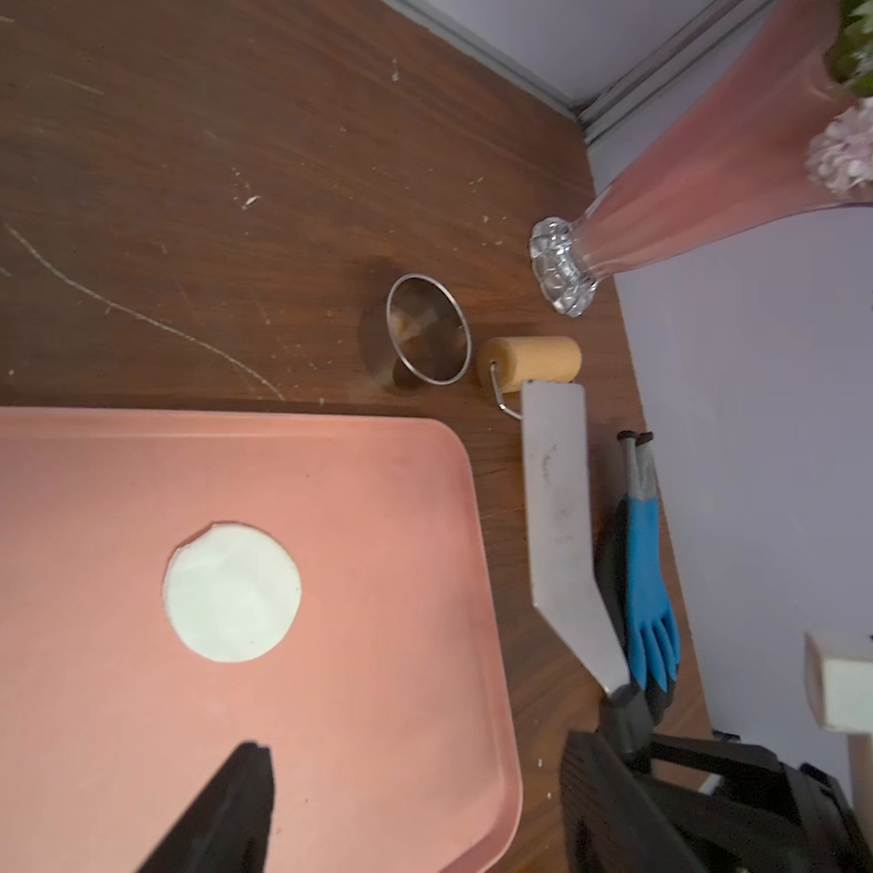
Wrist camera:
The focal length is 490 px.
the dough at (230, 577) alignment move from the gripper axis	left 8 centimeters; down 7 centimeters
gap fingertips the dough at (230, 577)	17 centimeters
